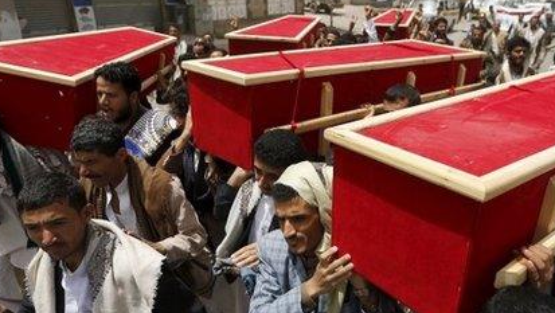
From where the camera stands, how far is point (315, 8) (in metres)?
29.1

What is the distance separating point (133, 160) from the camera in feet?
7.88

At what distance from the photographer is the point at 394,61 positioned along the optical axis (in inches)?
124

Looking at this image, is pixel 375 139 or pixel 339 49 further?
pixel 339 49

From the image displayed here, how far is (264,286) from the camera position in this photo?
1.97m

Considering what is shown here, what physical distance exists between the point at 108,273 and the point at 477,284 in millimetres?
1373

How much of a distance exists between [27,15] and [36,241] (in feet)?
45.5

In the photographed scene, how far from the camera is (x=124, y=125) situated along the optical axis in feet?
10.4

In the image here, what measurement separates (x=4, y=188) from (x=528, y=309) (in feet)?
9.93

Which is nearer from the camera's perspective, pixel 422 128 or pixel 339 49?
pixel 422 128

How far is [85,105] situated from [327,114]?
4.92 feet

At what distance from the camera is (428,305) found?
1329 millimetres

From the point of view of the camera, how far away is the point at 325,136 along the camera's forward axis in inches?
59.8

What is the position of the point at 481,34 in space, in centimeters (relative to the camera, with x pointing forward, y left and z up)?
(987, -461, 275)

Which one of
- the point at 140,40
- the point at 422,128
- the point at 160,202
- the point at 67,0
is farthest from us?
the point at 67,0

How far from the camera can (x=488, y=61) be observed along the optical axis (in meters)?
8.35

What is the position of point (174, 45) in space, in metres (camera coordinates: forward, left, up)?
(4.67, 1.01, 1.10)

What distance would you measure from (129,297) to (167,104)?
2.49 m

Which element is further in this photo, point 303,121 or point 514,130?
point 303,121

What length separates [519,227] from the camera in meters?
1.37

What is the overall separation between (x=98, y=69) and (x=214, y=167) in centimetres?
92

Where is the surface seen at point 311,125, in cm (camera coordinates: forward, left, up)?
(262, -20, 18)

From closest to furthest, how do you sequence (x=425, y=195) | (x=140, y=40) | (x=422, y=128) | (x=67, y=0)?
(x=425, y=195) < (x=422, y=128) < (x=140, y=40) < (x=67, y=0)
